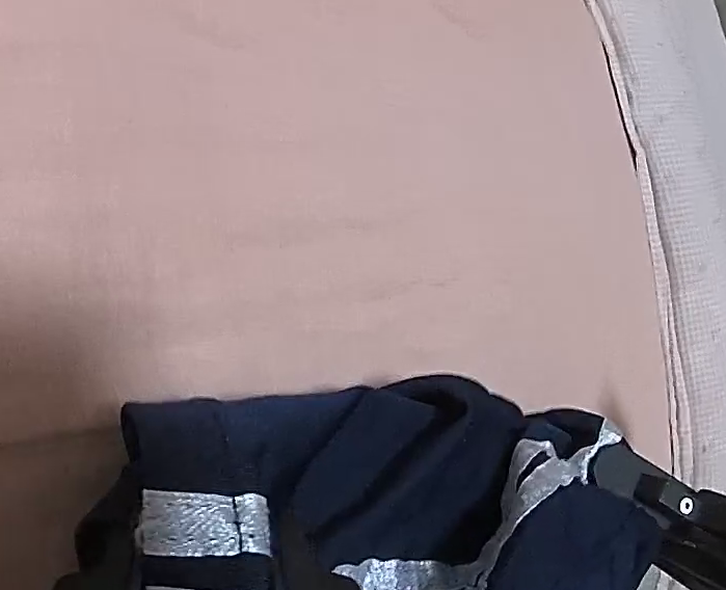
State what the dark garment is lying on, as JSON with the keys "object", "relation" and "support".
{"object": "dark garment", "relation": "on", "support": "pink fabric surface"}
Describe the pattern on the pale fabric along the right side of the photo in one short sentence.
It has a fine grid of tiny checks.
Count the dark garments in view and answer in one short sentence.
There is one dark garment in view.
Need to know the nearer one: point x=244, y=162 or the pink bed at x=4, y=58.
pink bed at x=4, y=58
